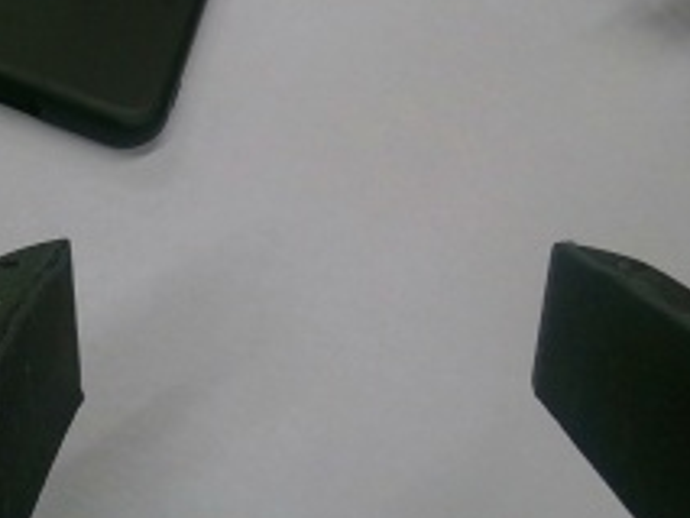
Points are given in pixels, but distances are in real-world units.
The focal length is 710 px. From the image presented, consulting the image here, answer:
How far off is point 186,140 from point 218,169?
0.040ft

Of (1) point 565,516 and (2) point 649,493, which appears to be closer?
(2) point 649,493

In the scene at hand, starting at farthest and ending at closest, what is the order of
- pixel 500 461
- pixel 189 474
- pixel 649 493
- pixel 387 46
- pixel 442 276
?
pixel 387 46 → pixel 442 276 → pixel 500 461 → pixel 189 474 → pixel 649 493

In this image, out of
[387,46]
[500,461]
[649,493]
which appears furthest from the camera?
[387,46]

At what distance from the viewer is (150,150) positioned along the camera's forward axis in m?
0.18

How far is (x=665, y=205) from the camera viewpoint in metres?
0.28

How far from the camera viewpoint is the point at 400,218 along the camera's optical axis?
0.703 ft

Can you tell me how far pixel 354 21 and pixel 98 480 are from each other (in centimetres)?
18.4

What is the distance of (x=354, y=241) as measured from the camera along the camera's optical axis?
0.660 feet

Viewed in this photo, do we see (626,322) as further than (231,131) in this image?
No

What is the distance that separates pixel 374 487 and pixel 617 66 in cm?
23.3

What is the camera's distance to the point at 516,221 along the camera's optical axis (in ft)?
0.78

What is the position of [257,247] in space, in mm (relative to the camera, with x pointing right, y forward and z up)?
(-23, 184, 3)

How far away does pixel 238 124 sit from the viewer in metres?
0.20

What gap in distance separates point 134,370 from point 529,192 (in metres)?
0.15

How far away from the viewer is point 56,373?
0.280 feet

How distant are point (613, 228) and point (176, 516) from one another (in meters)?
0.19

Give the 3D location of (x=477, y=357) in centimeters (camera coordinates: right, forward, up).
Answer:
(3.5, 20.1, -2.7)

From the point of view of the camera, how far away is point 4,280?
0.08m

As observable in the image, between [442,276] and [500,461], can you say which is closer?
[500,461]

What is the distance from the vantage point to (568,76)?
0.985 feet

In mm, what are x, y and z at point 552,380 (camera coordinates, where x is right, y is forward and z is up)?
(29, 105, -17)

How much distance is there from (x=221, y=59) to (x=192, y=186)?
0.168ft
